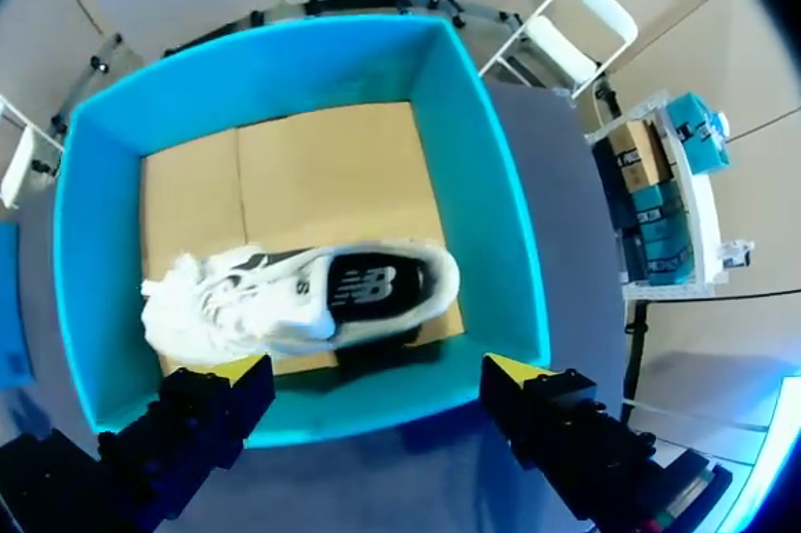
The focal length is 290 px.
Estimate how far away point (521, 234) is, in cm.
18.3
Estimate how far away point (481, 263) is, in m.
0.25
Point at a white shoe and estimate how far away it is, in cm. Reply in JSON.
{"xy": [318, 292], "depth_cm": 17.1}
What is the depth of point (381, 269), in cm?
24.8
